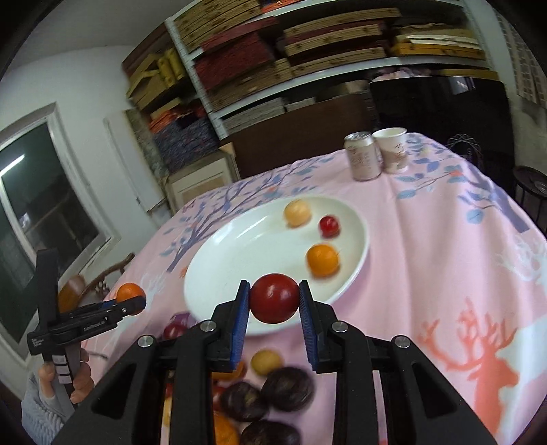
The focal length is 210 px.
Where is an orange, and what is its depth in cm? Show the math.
Position in the image: (321, 257)
Edges: (319, 244), (327, 276)
Span in the image = sqrt((327 - 319)^2 + (276 - 244)^2) = 33 px
Real span: about 3.6 cm
Distance from the camera = focal length * real span / span in the image = 210 * 3.6 / 33 = 22.9 cm
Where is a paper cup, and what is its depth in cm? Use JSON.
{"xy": [390, 139], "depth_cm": 32.6}
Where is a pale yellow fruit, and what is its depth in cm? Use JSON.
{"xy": [266, 360], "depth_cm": 16.0}
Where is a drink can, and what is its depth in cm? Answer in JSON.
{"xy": [365, 164], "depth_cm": 36.8}
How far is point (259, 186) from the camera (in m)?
0.571
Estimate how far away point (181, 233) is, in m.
0.534
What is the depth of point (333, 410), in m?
0.116
